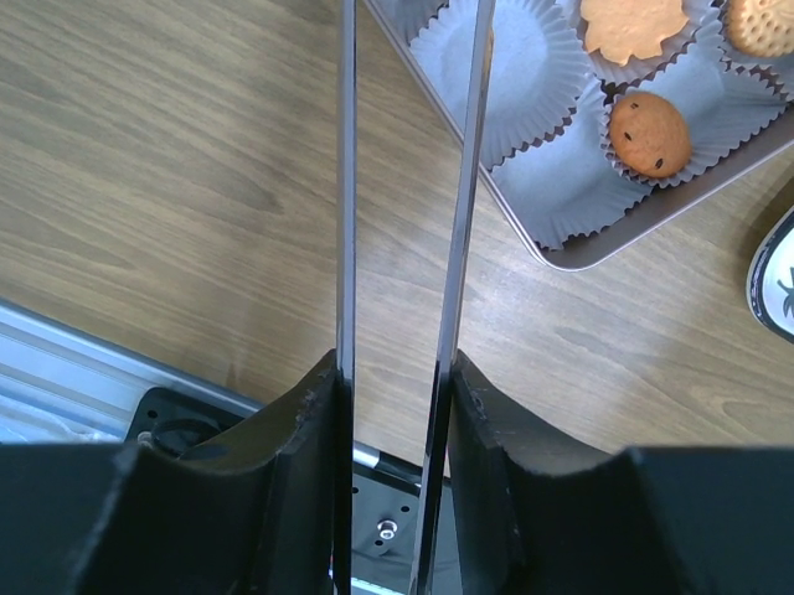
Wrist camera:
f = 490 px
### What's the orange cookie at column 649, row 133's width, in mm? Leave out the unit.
42

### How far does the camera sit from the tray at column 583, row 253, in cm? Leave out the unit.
22.2

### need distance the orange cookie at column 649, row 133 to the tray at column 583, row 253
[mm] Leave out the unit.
62

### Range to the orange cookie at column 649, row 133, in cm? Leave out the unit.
21.9

